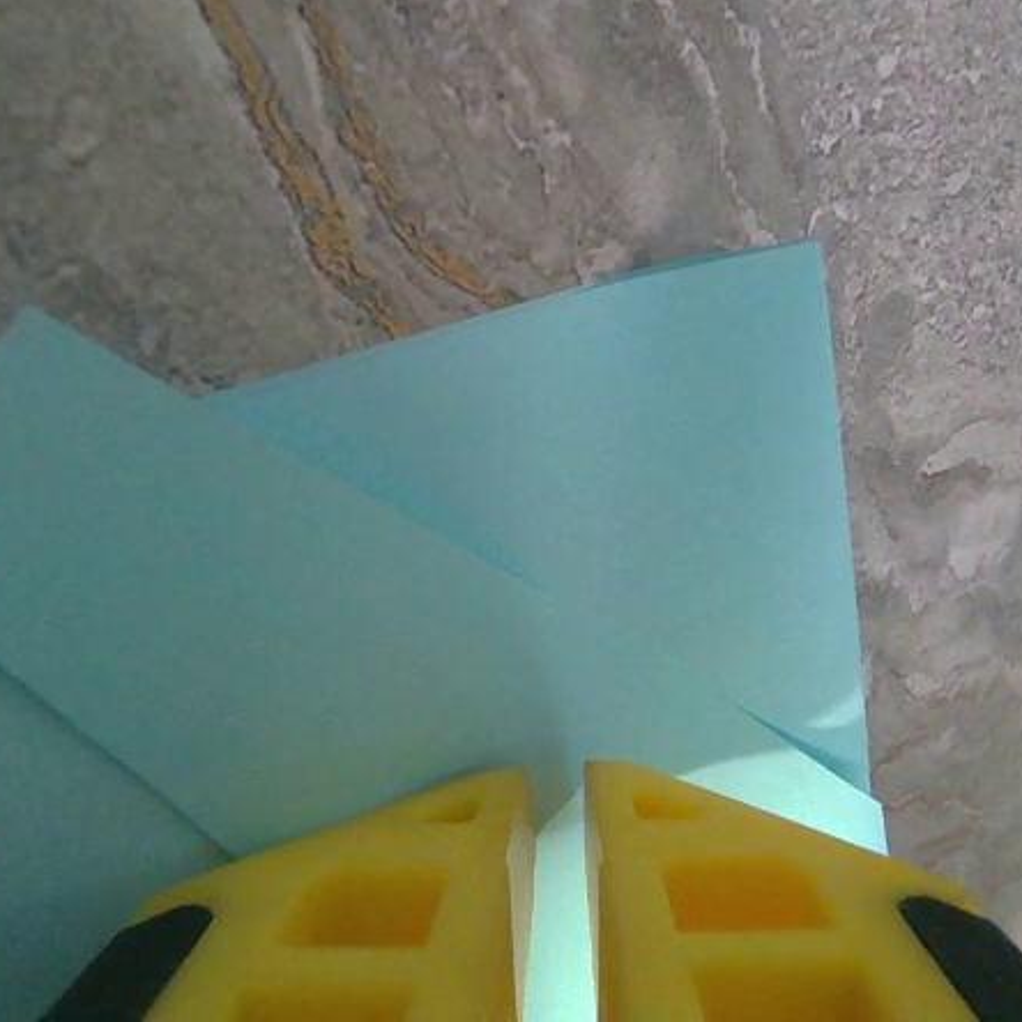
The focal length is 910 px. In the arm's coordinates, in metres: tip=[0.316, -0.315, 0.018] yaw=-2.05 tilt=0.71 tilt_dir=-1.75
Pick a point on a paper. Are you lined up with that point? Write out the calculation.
Paper: pixel (475, 537)
Where the gripper would land if lowered straight down: (546, 810)
Gap right in the picture ~ -0.007 m
Gap up in the picture ~ 0.031 m
Picture right, in the arm's axes = (cos(yaw), sin(yaw)) = (cos(-2.05), sin(-2.05)) = (-0.461, -0.887)
Picture up, in the arm's axes = (-sin(yaw), cos(yaw)) = (0.887, -0.461)
Move = gap right * picture right + gap up * picture up = -0.007 * (-0.461, -0.887) + 0.031 * (0.887, -0.461) = (0.031, -0.008) m
Goal = tip + move = (0.316, -0.315) + (0.031, -0.008) = (0.347, -0.323) m
Distance to move = sqrt(0.031**2 + (-0.008)**2) = 0.032 m
Lined up (within 0.02 m)? 0.032 >= 0.02, so no
